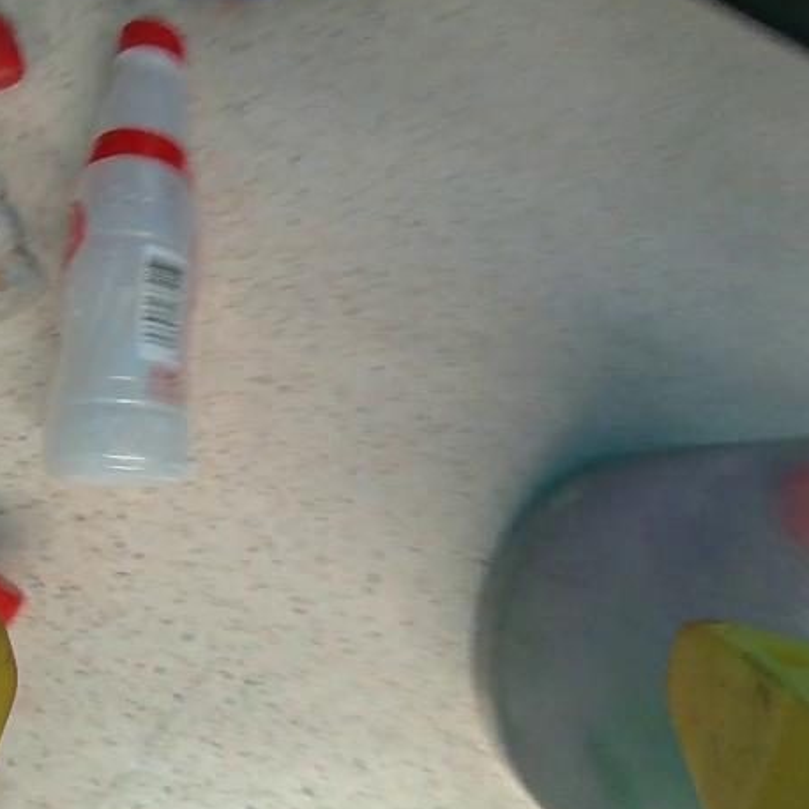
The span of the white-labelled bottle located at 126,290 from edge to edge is 1.9 inches.
